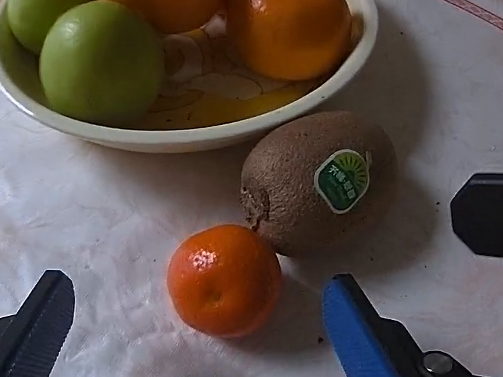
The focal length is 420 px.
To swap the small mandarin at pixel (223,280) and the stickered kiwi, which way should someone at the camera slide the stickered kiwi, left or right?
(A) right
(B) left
B
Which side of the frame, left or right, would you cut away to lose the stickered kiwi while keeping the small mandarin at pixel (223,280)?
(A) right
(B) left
A
